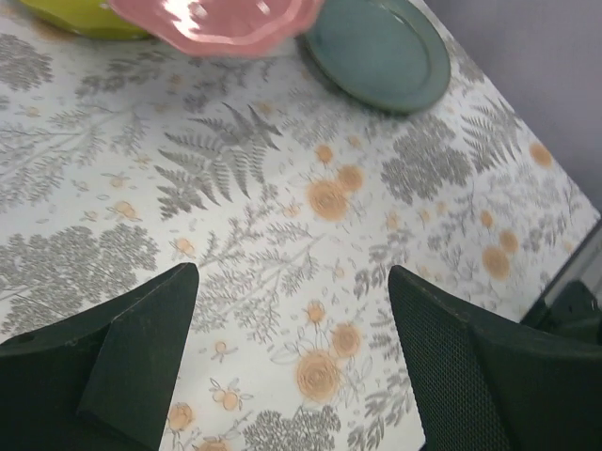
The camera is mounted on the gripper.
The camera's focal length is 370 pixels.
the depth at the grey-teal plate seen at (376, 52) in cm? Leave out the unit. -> 47.8
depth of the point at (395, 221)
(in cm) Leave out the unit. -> 40.5
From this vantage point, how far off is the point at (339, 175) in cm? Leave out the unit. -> 40.2
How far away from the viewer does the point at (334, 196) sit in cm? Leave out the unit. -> 39.0
